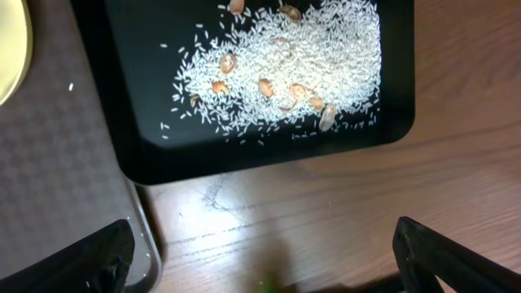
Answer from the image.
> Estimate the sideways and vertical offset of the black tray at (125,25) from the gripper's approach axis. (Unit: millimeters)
Left: 121 mm, up: 71 mm.
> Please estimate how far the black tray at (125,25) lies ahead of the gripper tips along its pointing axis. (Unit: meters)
Roughly 0.188 m.
